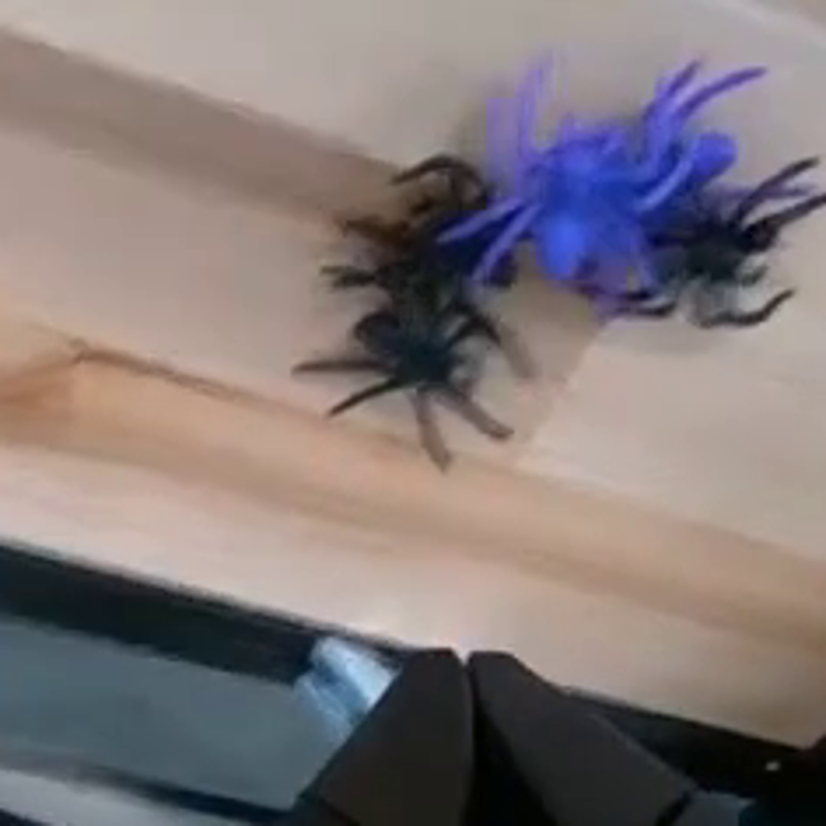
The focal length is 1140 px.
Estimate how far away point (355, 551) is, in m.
0.199
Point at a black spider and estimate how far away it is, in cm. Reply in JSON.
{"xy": [715, 246], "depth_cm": 15.0}
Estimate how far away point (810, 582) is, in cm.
19.7
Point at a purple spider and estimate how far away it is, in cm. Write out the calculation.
Position in the image: (600, 183)
Edges: (493, 136), (689, 199)
Apparent size = √((689 - 493)² + (199 - 136)²) = 206 px
Actual size ≈ 2.6 cm
Depth = focal length · actual size / apparent size = 1140 · 2.6 / 206 = 14.4 cm
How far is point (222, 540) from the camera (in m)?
0.199
